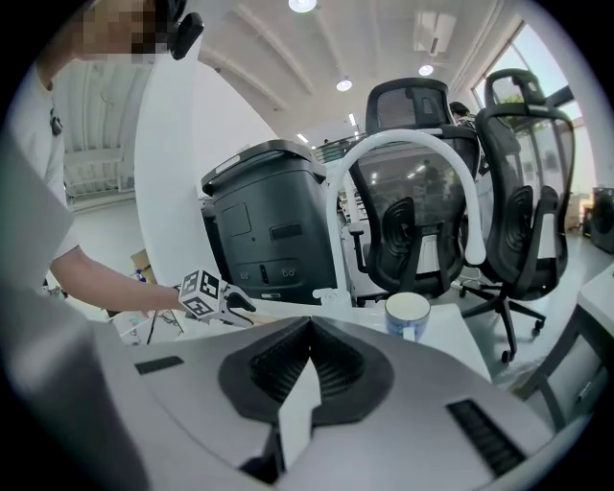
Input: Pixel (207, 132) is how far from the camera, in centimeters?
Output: 131.0
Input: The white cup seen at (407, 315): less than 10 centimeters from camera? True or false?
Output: false
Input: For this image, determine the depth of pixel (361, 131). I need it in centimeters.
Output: 475.2
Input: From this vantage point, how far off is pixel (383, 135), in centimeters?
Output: 14.2
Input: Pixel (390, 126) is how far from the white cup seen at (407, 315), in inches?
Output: 20.6
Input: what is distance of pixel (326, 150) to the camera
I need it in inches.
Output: 212.7
